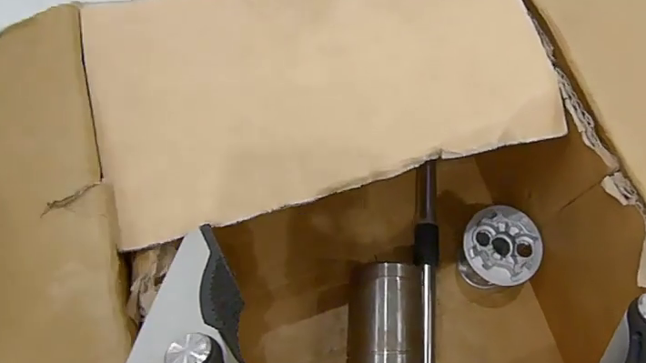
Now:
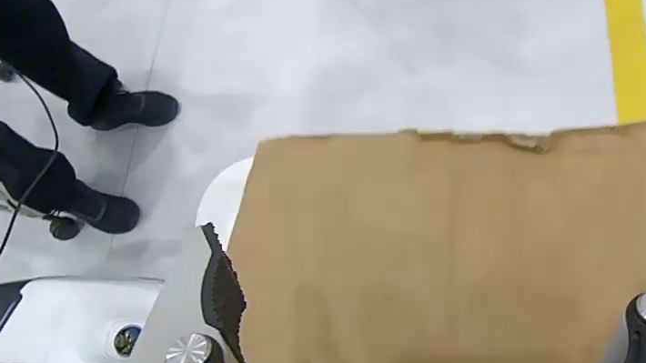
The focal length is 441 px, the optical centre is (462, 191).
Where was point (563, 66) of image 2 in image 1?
hidden
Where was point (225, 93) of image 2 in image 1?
hidden
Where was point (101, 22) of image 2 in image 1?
out of view
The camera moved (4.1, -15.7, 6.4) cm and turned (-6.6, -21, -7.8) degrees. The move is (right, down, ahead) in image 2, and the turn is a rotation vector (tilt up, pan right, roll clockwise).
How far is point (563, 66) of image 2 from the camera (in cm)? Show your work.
In image 1: hidden, so can't triangulate
Depth ≈ 107.9 cm
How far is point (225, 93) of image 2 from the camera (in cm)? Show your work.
In image 1: hidden, so can't triangulate
Depth ≈ 112.7 cm
